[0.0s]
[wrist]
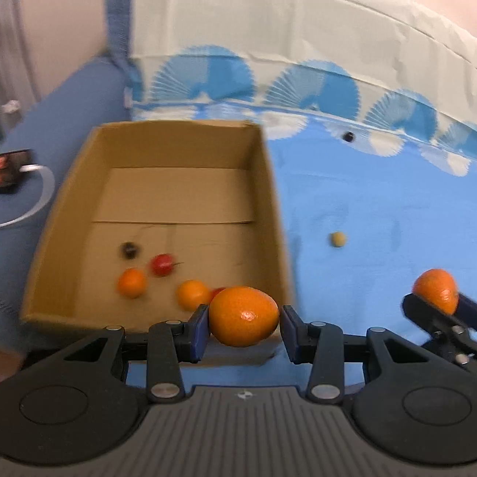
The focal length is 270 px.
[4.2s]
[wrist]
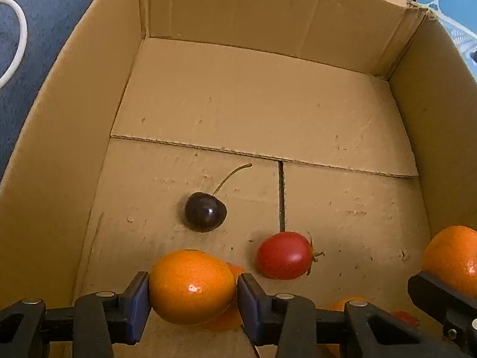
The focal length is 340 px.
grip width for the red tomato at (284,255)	3.6cm.
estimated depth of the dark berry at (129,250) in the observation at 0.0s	35.9cm.
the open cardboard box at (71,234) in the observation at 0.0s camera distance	32.4cm.
